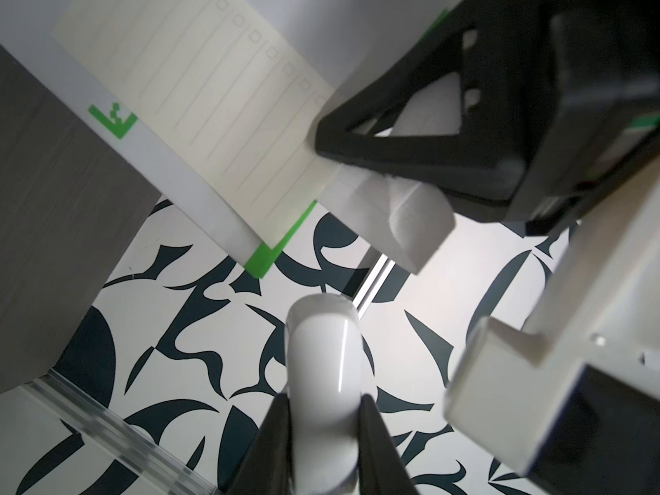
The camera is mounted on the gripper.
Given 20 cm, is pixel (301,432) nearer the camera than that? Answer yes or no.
Yes.
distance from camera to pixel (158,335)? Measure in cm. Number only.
53.7
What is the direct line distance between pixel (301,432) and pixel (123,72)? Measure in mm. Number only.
165
